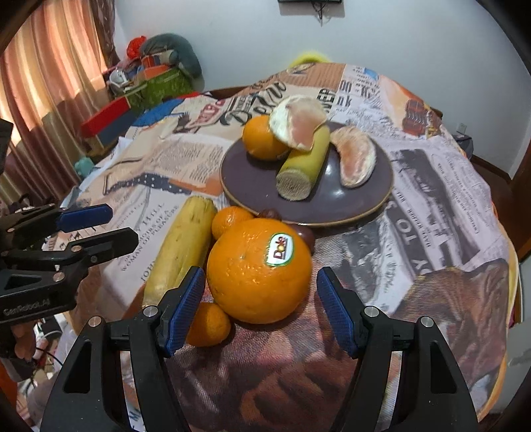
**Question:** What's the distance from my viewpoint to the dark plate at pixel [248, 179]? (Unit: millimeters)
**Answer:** 221 mm

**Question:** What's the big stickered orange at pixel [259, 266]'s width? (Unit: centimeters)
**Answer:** 6.0 cm

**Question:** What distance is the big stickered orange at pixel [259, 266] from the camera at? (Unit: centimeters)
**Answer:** 10.2 cm

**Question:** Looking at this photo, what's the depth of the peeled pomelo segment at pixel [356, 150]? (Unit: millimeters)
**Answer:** 201 mm

